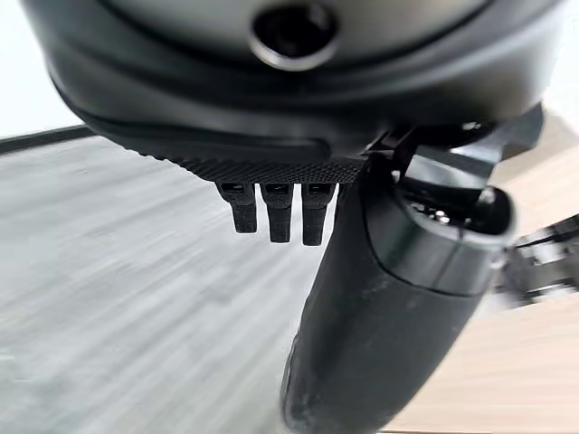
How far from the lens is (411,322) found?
0.060 metres

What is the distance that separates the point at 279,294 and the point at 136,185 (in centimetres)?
48.2

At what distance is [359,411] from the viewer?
7.9 centimetres

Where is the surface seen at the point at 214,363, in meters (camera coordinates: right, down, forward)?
(-0.198, 0.313, 0.625)

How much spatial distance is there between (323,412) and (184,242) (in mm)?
692

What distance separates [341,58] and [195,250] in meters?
0.733

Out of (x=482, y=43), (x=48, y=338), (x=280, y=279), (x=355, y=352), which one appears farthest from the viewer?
(x=280, y=279)

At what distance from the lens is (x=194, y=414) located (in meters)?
0.562

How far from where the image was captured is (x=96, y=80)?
0.160 feet

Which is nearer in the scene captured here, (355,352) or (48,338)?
(355,352)

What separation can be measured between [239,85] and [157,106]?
17 mm

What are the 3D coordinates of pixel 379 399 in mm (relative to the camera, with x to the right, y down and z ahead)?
(21, 47, 75)

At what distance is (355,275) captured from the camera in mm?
63

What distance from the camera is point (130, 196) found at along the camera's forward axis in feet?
2.209

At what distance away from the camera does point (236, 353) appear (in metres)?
0.665

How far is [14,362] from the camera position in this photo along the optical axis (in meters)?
0.440

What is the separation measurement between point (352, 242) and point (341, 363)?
0.112 ft

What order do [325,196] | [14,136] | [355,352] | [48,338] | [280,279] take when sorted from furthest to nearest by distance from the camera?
[280,279] → [14,136] → [48,338] → [325,196] → [355,352]

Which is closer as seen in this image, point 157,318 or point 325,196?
point 325,196

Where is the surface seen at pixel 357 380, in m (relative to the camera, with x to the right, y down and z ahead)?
(0.015, 0.041, 0.072)

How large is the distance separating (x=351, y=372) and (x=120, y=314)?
0.636m

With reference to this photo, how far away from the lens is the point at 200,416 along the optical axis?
0.568 meters

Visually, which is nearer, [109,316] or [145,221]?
[109,316]
